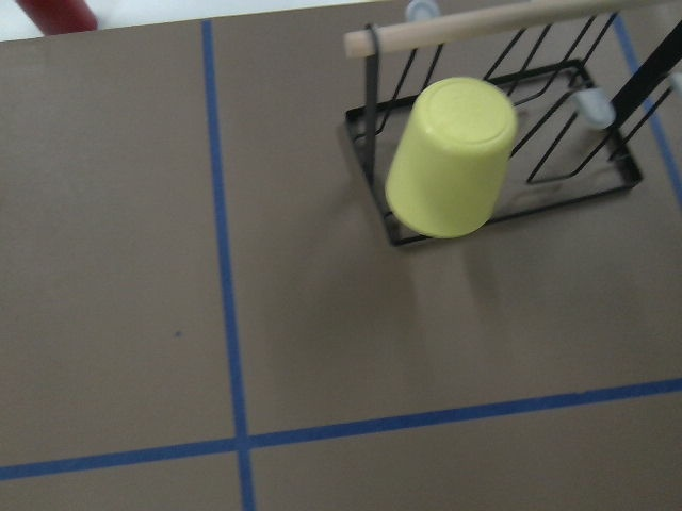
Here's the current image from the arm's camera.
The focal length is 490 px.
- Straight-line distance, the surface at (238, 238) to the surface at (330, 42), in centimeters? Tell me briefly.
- roughly 21.7cm
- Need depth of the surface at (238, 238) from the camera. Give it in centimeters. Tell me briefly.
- 42.9cm.
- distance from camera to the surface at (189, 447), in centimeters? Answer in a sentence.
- It's roughly 38.6cm from the lens.
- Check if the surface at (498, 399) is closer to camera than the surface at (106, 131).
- Yes.
